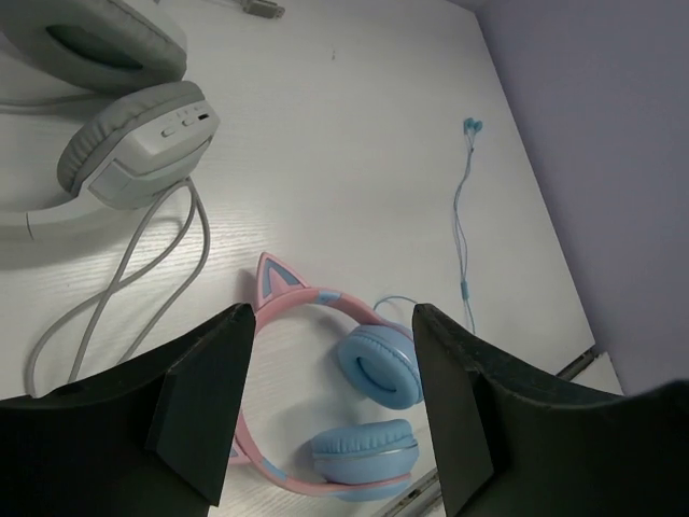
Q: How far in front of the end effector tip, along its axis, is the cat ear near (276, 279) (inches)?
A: 5.5 in
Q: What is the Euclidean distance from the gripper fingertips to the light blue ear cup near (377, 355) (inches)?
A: 8.9 in
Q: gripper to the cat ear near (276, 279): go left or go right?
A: left
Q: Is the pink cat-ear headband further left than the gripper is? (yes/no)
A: no
